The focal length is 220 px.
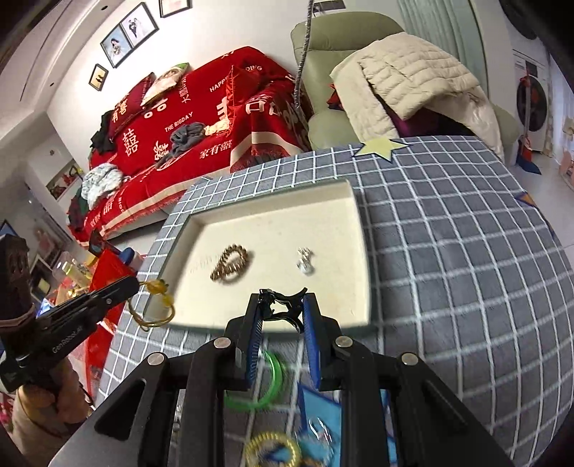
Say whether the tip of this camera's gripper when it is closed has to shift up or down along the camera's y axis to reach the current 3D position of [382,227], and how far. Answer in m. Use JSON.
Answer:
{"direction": "up", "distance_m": 0.059}

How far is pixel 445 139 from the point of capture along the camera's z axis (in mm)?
333

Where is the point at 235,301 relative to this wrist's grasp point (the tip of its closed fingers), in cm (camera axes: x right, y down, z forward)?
(-5.7, 3.3, 13.4)

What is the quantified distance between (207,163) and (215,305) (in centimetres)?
97.7

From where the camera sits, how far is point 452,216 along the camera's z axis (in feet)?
0.743

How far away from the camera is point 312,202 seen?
0.330 meters

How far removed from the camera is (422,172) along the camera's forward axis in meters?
0.298

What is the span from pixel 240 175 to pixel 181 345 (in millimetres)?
381

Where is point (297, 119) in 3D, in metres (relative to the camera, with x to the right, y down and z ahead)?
(0.089, -0.653, 1.011)

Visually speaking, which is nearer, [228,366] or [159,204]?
[228,366]

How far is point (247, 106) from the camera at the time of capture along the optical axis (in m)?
0.803

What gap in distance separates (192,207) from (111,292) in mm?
353

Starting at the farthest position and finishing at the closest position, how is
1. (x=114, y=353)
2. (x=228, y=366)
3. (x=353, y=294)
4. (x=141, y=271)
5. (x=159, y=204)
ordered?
(x=159, y=204)
(x=141, y=271)
(x=114, y=353)
(x=353, y=294)
(x=228, y=366)

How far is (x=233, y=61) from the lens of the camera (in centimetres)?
111.6

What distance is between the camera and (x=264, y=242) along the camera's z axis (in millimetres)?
313

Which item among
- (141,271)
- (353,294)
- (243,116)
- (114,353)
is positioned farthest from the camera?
(243,116)

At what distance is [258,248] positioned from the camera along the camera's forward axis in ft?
1.017

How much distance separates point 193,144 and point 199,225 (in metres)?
1.095

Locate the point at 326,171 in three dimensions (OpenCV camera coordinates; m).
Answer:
(0.084, -0.136, 0.383)

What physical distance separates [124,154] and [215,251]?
2.161 metres

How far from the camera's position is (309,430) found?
144 millimetres

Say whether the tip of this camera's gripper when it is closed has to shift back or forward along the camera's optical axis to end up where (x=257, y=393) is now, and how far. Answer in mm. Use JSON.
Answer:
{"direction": "forward", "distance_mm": 54}

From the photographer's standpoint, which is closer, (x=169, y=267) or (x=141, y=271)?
(x=169, y=267)

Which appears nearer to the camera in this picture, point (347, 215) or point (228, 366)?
point (228, 366)

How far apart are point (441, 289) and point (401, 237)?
3.24 inches

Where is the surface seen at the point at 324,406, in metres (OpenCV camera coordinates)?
(0.039, 0.143, 0.156)

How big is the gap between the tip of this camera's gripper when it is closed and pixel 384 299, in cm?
12.9
